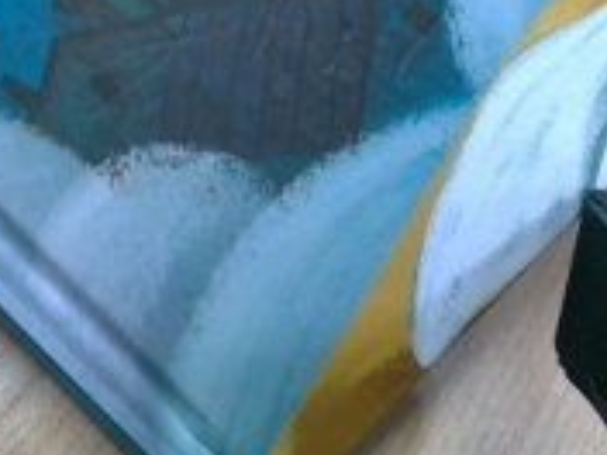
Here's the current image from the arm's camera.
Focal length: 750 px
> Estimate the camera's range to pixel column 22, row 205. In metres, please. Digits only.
0.089
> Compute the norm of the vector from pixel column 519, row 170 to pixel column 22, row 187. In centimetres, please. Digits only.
6.1
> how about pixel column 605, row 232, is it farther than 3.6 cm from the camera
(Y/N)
Y
